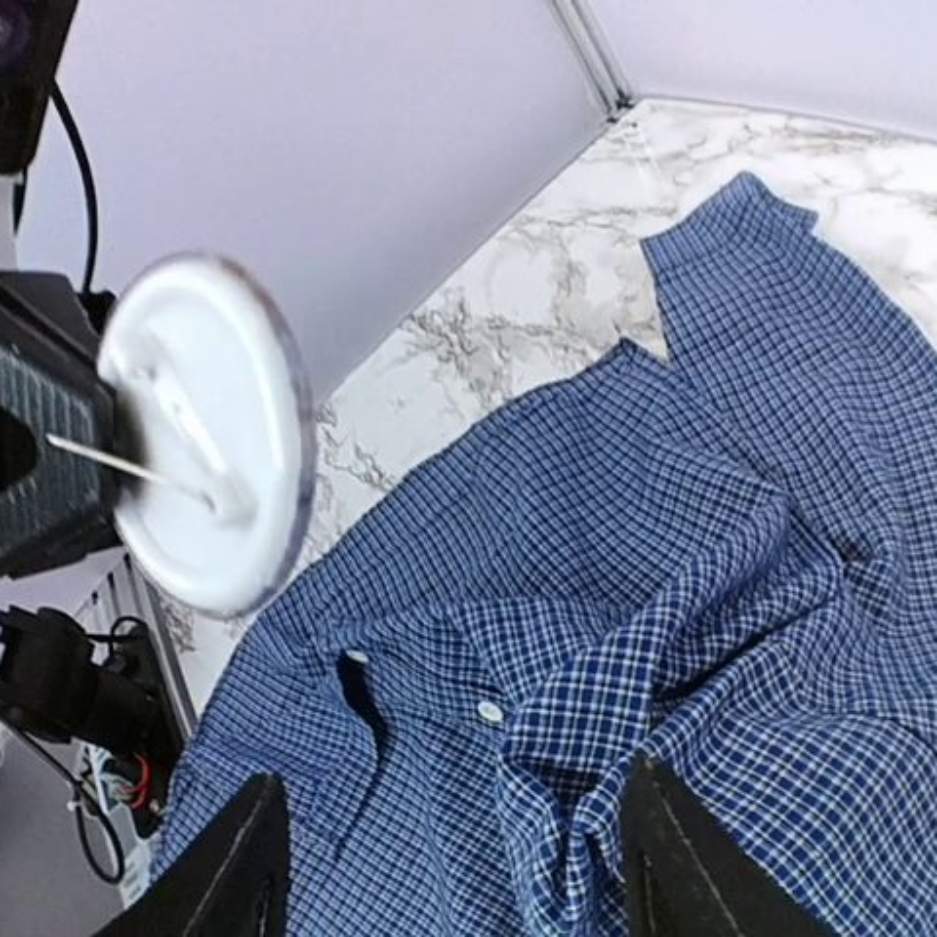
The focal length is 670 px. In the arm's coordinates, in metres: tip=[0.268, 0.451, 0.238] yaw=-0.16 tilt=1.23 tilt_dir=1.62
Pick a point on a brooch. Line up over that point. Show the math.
Brooch: at (213, 430)
Spot straight below the gripper: (625, 855)
Error right in the image ≈ 0.006 m (measured parallel to the ground, though from here the point appears left of the landing spot)
Error up in the image ≈ 0.027 m
Image right, in the arm's axes = (cos(yaw), sin(yaw)) = (cos(-0.16), sin(-0.16)) = (0.987, -0.159)
Image up, in the arm's axes = (-sin(yaw), cos(yaw)) = (0.159, 0.987)
Move = error right * image right + error up * image up = 0.006 * (0.987, -0.159) + 0.027 * (0.159, 0.987) = (0.010, 0.026) m
Goal = tip + move = (0.268, 0.451) + (0.010, 0.026) = (0.278, 0.477) m
Length of the move = sqrt(0.010^2 + 0.026^2) = 0.028 m
Lined up to begin with (within 0.02 m)? 0.028 >= 0.02, so no
